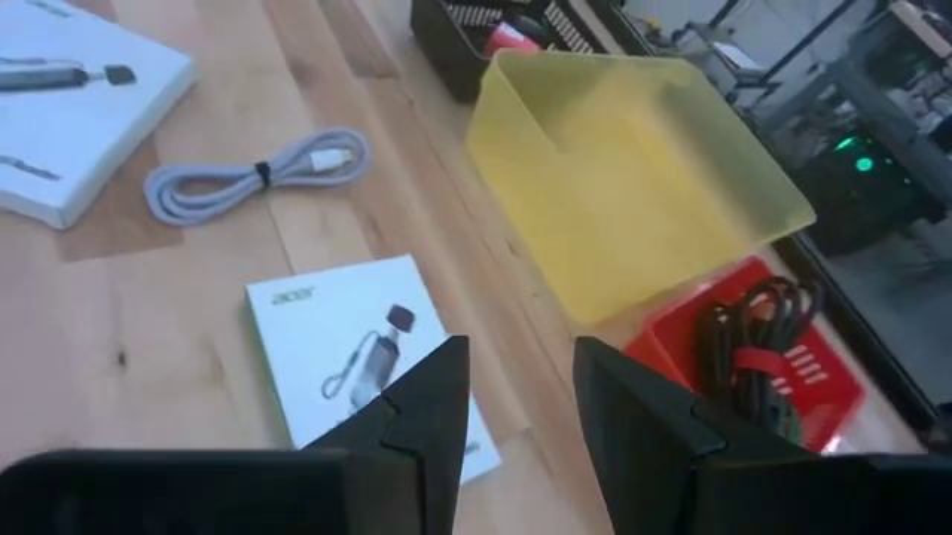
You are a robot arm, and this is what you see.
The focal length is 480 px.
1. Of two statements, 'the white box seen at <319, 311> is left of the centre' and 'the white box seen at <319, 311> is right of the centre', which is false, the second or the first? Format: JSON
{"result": "the second"}
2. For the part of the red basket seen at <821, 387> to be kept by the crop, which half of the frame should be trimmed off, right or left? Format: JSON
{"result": "left"}
